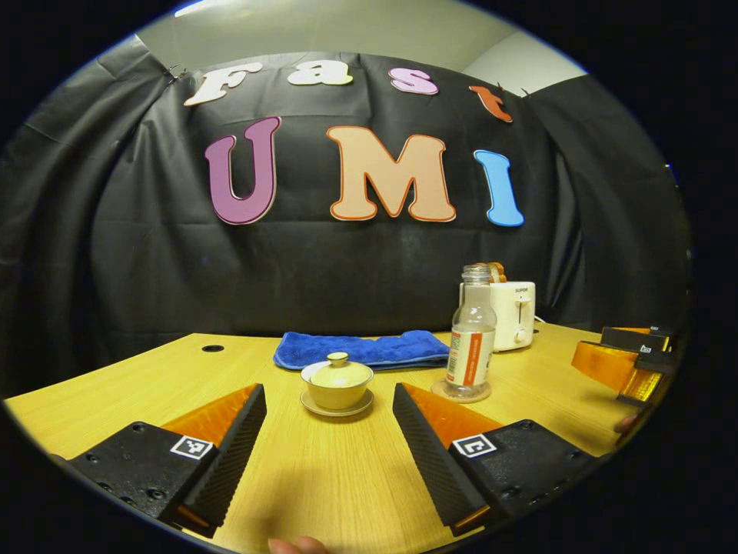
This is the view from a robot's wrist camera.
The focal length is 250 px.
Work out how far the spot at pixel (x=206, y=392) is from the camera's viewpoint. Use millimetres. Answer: 255 mm
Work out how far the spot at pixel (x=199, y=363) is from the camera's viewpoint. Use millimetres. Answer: 358 mm
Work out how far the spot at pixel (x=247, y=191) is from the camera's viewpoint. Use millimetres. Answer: 533 mm
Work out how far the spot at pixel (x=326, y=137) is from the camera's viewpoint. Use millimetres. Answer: 575 mm
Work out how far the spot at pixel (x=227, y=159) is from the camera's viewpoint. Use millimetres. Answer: 511 mm
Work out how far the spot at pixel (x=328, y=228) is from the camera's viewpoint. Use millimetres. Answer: 591 mm
